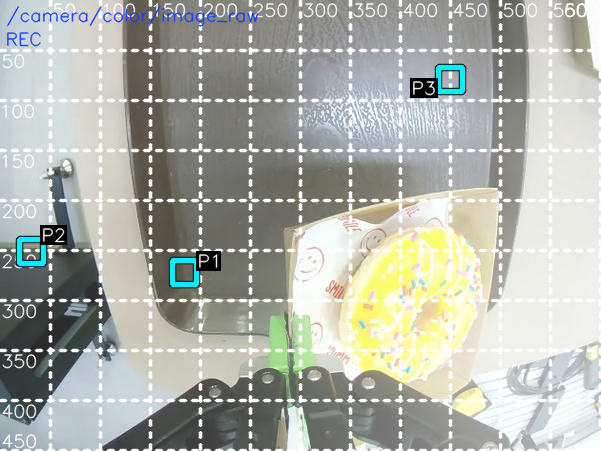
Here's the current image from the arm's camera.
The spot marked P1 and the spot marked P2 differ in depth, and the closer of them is the spot marked P1.
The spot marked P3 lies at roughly 22 cm from the camera.
